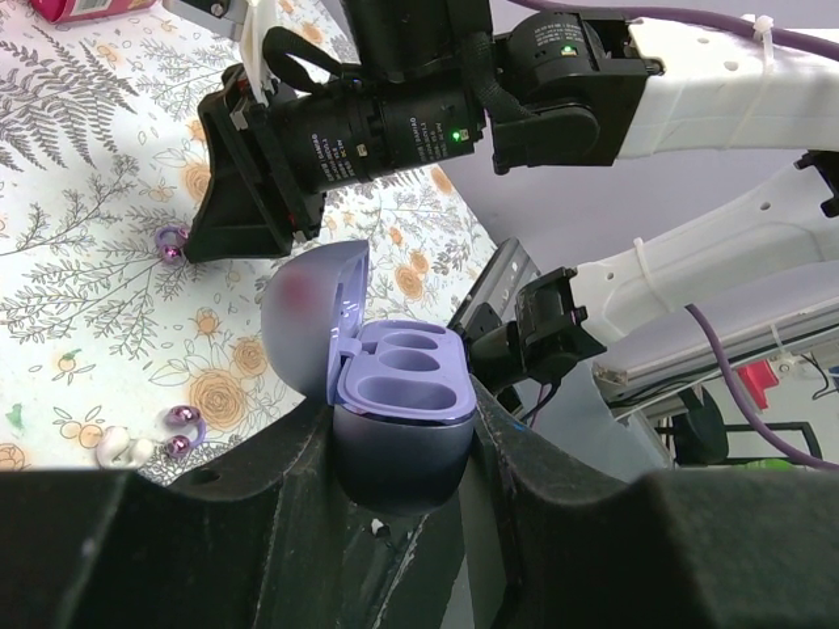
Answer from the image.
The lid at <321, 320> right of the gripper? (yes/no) No
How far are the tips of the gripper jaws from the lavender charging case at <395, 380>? I'd put it at 5.0 cm.
